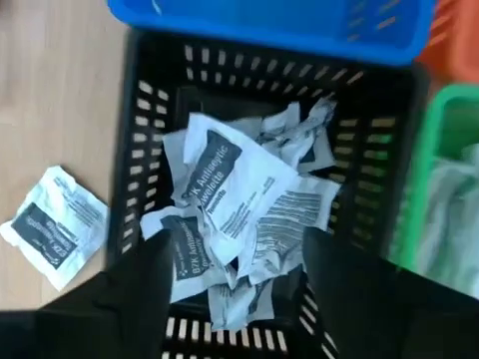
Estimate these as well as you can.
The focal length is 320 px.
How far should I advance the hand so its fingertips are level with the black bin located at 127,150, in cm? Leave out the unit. 2.2
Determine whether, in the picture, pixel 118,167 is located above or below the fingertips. Above.
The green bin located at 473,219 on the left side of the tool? No.
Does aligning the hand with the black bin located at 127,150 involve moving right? No.
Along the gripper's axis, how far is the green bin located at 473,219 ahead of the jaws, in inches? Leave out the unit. 1.2
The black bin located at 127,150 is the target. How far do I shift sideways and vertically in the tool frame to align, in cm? left by 4.0 and up by 2.5
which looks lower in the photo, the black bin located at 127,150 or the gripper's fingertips The gripper's fingertips.
